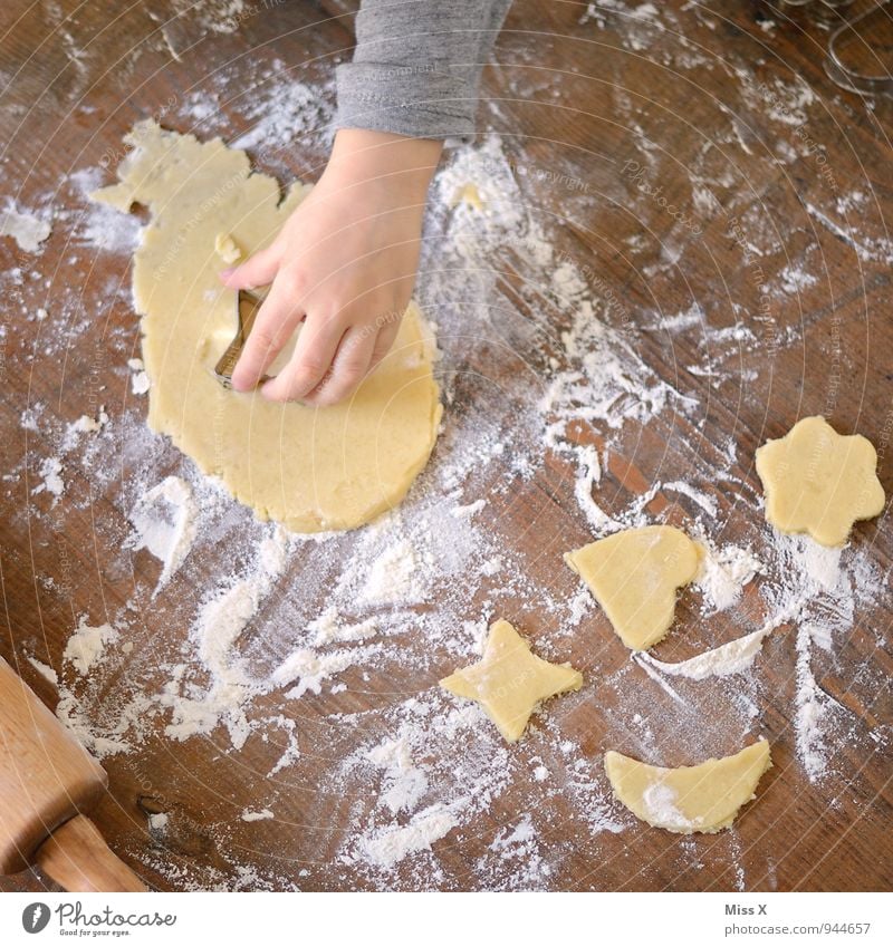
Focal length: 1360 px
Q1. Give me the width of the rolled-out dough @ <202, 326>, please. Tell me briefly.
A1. Best guess: 0.127m.

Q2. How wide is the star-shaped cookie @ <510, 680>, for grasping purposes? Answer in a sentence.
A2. I'd put it at 0.059m.

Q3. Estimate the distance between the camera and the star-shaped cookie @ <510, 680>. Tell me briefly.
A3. 0.583m or so.

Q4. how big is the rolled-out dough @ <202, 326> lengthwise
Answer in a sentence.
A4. I'd say 0.199m.

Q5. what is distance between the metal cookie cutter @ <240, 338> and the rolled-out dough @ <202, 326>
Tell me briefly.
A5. Just about 0.019m.

